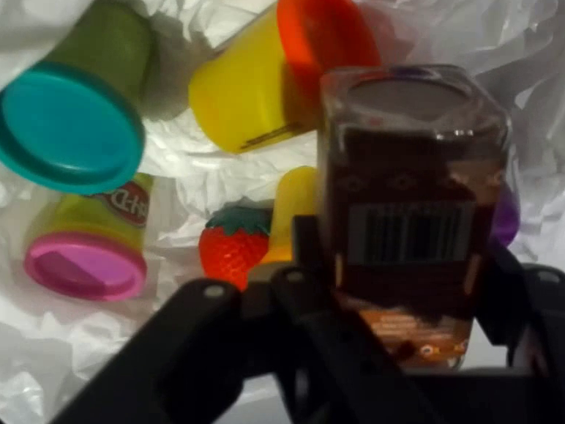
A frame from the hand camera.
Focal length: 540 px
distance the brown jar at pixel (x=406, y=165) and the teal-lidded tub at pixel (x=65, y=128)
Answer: 107 mm
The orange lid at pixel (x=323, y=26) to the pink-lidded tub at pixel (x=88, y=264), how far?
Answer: 142 mm
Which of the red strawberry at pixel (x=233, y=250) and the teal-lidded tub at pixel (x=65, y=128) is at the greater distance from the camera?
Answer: The red strawberry
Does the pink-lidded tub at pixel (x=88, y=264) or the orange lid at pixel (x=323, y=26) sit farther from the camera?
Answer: The pink-lidded tub
